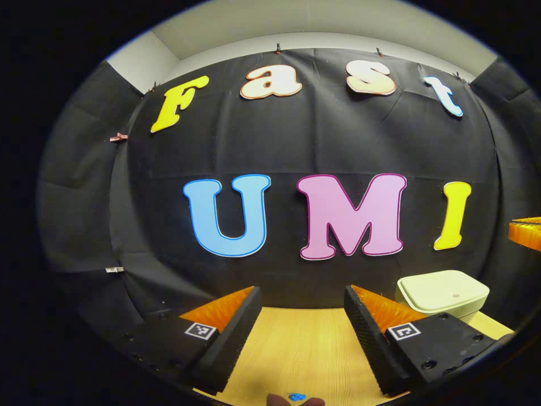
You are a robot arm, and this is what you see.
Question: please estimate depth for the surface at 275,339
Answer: roughly 45 centimetres

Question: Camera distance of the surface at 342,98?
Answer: roughly 49 centimetres

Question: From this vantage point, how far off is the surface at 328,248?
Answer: roughly 54 centimetres

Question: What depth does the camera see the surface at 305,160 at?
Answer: roughly 54 centimetres

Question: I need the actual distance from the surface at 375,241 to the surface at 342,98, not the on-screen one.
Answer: roughly 57 centimetres

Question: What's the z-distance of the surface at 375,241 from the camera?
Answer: roughly 51 centimetres

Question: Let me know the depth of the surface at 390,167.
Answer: roughly 49 centimetres

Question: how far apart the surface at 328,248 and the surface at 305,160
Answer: roughly 33 centimetres

